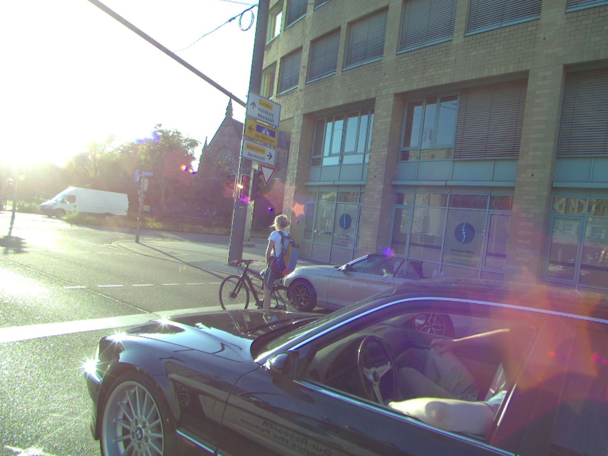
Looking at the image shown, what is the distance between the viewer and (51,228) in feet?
68.2

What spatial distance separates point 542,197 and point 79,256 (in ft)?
45.4

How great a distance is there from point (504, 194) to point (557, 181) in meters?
1.48

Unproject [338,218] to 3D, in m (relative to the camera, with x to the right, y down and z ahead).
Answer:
(1.61, -0.42, 17.04)

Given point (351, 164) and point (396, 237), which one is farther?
point (351, 164)

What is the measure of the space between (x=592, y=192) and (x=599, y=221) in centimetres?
80

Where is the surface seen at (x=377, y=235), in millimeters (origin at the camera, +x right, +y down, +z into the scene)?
(2834, 287, 14252)

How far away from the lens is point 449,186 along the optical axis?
1302 centimetres

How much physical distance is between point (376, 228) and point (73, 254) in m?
10.2

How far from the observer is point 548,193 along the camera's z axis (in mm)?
10358

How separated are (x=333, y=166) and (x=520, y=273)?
9294mm

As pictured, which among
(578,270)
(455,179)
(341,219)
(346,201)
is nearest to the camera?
(578,270)

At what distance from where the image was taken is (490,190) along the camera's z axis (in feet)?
39.6

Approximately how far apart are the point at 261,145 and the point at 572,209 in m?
11.4

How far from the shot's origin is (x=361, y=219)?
52.5ft

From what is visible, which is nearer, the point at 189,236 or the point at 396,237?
the point at 396,237

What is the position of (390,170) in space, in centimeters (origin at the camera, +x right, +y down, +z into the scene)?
(335, -213, 1438)

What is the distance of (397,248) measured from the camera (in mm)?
14399

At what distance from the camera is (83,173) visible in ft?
267

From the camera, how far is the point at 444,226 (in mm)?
12953

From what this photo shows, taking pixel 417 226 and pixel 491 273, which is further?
pixel 417 226

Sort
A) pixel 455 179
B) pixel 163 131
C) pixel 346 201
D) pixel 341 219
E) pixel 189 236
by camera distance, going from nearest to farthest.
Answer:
pixel 455 179 < pixel 341 219 < pixel 346 201 < pixel 189 236 < pixel 163 131

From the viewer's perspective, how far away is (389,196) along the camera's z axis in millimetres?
14458
